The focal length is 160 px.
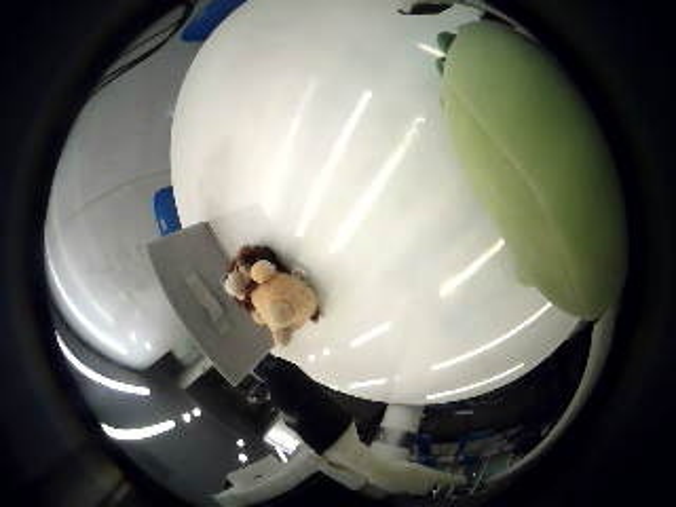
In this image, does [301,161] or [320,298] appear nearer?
[301,161]

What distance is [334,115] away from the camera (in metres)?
0.109

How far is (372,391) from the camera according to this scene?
0.283 m

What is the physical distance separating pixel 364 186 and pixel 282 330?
0.178 meters

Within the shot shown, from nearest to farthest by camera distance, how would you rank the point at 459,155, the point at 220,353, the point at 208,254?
the point at 459,155, the point at 220,353, the point at 208,254

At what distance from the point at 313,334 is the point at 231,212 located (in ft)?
0.862

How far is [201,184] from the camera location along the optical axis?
270mm

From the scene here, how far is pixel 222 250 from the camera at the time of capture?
0.310 m

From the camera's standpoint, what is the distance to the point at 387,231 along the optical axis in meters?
0.133

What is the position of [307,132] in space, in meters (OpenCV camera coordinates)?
(-0.026, -0.111, 0.127)

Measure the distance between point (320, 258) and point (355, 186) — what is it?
90 millimetres

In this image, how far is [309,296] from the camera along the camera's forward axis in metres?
0.184

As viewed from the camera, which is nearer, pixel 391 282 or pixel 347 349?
pixel 391 282

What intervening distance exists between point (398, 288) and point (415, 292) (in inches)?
0.68

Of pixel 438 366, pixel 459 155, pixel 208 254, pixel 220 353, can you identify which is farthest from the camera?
pixel 208 254

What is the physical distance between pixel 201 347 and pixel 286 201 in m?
0.282

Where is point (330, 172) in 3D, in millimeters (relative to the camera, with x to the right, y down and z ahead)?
(-4, -70, 135)

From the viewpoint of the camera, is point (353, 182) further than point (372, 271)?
No

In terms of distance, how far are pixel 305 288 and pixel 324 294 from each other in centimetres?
3.4

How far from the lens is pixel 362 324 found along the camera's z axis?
196mm

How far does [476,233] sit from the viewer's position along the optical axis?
0.097 m

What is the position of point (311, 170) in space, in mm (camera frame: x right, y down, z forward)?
(-23, -77, 142)

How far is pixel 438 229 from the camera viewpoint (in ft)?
0.365
